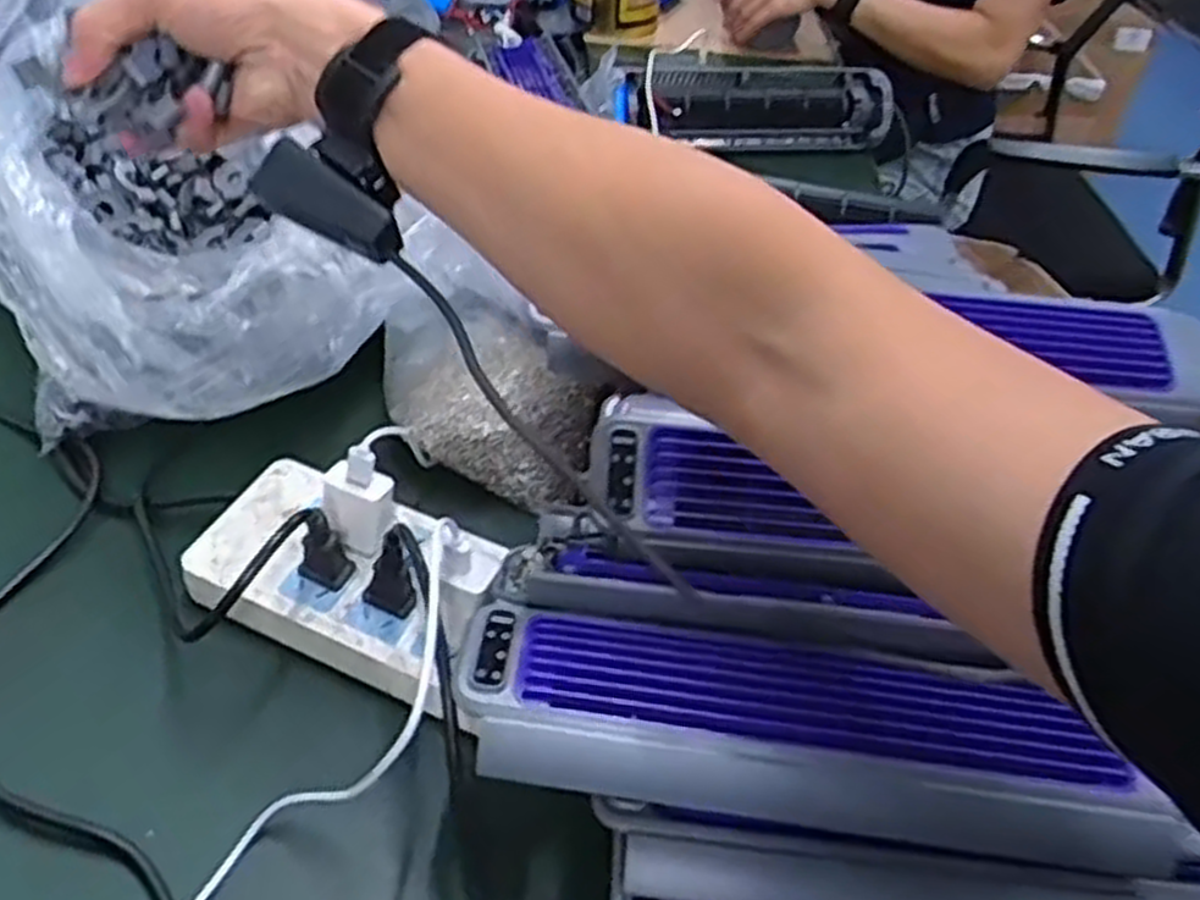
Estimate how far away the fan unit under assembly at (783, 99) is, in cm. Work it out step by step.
Endpoints: (638, 99), (896, 121)
Actual size ≈ 28.4 cm
Apparent size = sqrt((896 - 638)^2 + (121 - 99)^2) = 259 px
Focal length ≈ 980 px
Distance from the camera = focal length * actual size / apparent size = 980 * 28.4 / 259 = 107.5 cm
